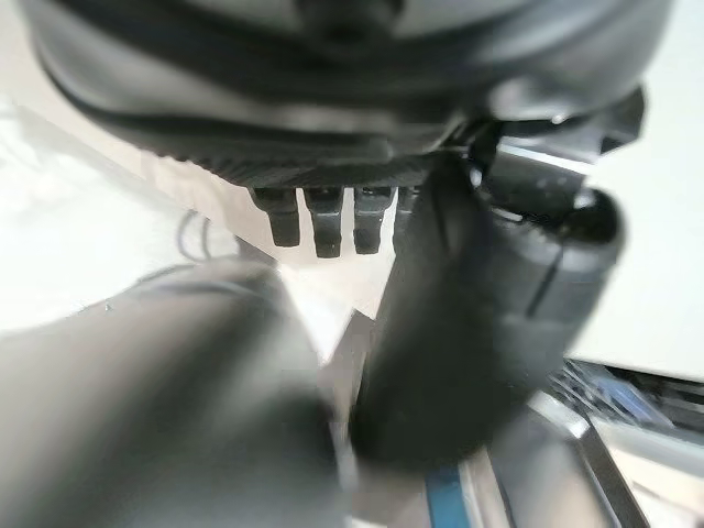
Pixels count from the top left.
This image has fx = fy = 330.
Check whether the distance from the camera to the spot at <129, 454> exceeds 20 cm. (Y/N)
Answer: N
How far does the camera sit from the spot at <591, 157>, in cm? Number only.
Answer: 5.0
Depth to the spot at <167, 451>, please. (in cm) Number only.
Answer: 10.4
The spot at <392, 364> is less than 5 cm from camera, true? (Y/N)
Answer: N
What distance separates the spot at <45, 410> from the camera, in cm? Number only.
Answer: 10.7
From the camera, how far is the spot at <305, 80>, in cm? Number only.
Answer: 4.6
